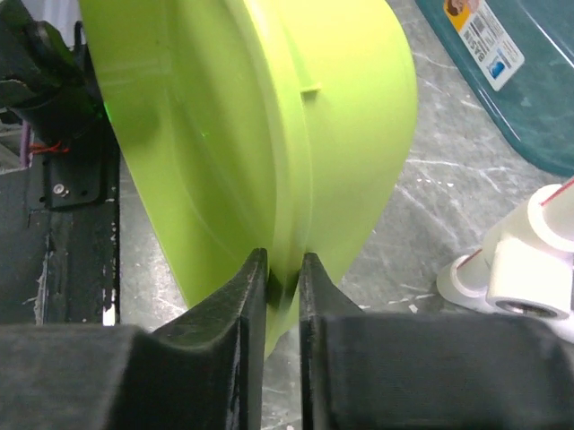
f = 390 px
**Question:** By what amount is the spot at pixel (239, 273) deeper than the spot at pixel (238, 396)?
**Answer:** 0.045 m

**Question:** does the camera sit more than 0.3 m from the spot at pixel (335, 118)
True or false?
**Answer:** false

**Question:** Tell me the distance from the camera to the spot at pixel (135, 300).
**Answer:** 0.350 m

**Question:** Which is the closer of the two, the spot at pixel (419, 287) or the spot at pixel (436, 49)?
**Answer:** the spot at pixel (419, 287)

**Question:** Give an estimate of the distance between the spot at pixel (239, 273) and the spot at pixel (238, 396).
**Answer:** 0.048 m

